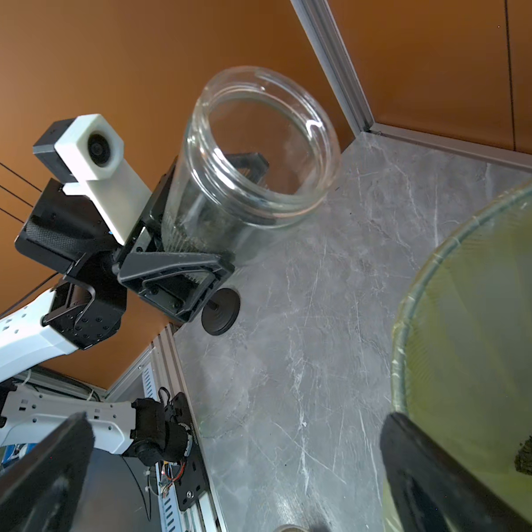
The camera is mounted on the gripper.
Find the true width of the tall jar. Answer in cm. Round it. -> 7 cm
